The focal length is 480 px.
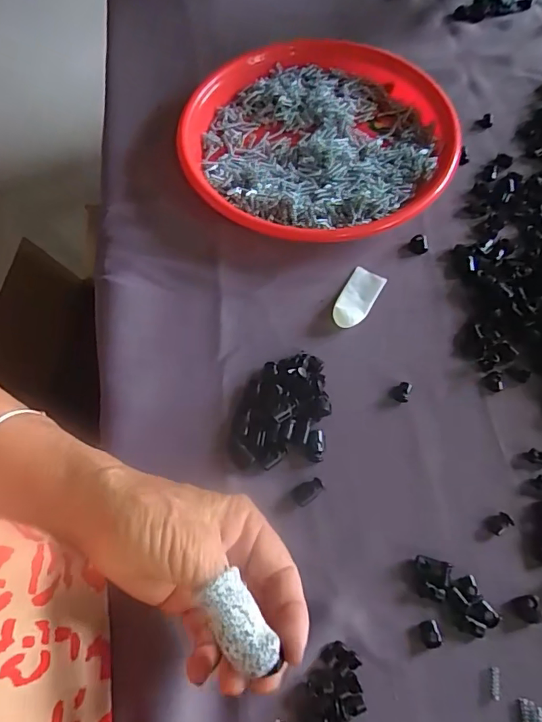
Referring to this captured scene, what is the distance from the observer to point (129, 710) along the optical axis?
0.867 ft

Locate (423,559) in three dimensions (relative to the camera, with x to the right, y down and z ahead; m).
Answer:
(0.093, 0.122, 0.292)

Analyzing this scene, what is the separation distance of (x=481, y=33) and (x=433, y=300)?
13.12 inches

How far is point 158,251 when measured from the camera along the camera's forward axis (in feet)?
1.308

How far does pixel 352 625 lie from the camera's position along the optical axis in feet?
0.913

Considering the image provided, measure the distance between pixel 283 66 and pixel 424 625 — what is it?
486 millimetres

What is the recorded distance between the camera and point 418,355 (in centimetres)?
35.0

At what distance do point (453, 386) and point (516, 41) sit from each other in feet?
1.271

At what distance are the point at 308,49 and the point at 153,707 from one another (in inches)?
21.40

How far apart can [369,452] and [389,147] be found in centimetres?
27.1

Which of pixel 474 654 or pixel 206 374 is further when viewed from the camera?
pixel 206 374

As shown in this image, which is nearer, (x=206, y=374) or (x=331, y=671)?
(x=331, y=671)

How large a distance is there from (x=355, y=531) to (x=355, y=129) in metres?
0.347

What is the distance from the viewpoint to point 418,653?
0.893 ft

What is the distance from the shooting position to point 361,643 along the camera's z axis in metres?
0.274

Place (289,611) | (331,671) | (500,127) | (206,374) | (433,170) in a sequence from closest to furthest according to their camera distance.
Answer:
(289,611), (331,671), (206,374), (433,170), (500,127)

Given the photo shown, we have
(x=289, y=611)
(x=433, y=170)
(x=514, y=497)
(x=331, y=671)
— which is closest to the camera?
(x=289, y=611)

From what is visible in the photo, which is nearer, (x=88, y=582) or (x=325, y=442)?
(x=88, y=582)

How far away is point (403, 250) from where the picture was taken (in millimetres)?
392

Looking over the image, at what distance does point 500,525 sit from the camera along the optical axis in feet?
0.979

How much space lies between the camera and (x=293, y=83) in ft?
1.488

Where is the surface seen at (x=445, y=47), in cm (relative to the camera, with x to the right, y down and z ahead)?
(18.0, -32.3, 49.3)

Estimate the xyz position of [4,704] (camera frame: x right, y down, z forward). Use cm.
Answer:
(-11.3, 14.6, 20.3)
